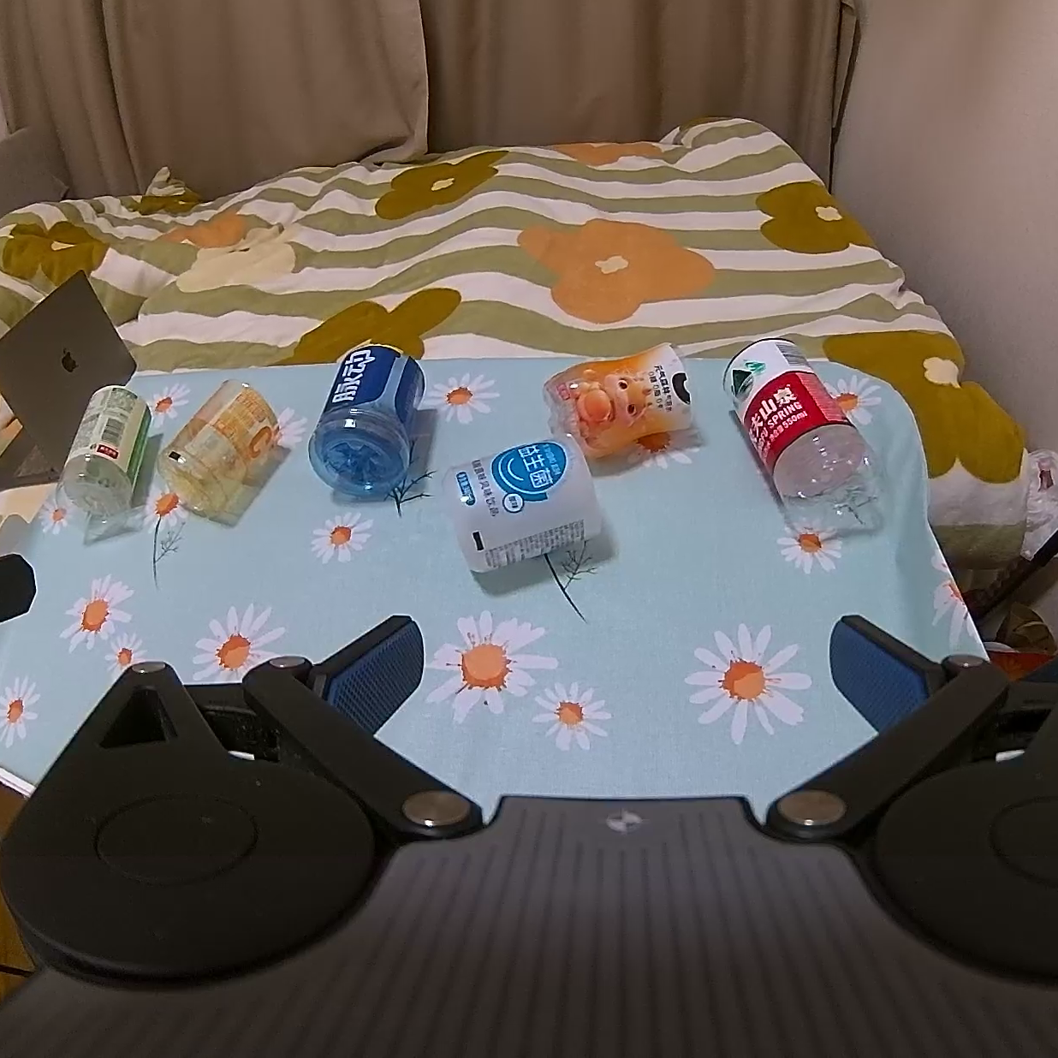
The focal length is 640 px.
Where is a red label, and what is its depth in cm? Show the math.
Location: (794, 402)
Endpoints: (750, 438), (826, 391)
Apparent span = √((826 − 750)² + (438 − 391)²) = 89 px
Physical span ≈ 5.5 cm
Distance from the camera = focal length × physical span ÷ apparent span = 640 × 5.5 ÷ 89 = 39.6 cm
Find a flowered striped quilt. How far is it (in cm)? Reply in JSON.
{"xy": [704, 240], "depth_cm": 96.8}
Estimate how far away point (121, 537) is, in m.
0.359
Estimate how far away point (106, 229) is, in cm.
101.2
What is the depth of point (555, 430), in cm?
40.7
